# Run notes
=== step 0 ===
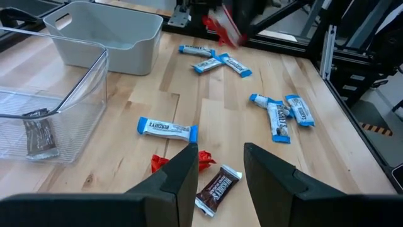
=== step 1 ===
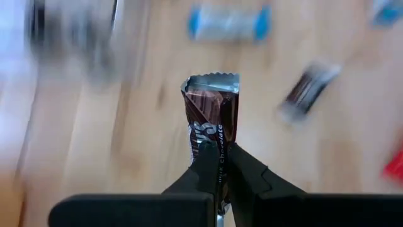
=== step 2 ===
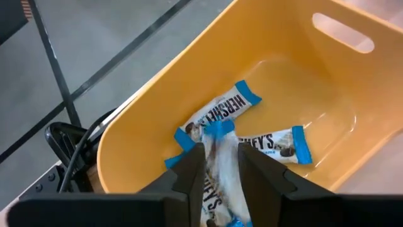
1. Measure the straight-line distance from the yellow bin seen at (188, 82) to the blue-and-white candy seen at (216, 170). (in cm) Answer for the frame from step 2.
8.0 centimeters
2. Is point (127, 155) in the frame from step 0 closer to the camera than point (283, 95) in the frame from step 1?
no
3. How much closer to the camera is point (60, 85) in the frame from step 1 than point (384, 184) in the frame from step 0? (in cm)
8.6 centimeters
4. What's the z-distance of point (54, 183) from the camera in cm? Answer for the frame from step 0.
23.7 centimeters
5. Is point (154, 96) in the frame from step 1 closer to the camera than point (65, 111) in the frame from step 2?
yes
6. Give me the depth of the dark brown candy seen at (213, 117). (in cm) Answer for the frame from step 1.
9.8 centimeters
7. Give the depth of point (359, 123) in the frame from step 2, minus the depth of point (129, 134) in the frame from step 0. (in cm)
-13.7 centimeters
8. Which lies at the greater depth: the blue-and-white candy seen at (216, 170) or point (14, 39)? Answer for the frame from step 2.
point (14, 39)
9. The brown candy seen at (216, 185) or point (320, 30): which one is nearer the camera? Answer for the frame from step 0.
the brown candy seen at (216, 185)
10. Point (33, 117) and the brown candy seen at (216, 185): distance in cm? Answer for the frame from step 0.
20.7 centimeters
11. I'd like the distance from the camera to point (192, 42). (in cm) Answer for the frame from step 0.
57.0 centimeters
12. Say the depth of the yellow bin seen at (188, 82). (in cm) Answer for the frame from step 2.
17.9 centimeters
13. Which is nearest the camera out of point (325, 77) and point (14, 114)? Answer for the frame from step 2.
point (325, 77)
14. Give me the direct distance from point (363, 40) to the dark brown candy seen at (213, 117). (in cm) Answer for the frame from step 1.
25.8 centimeters
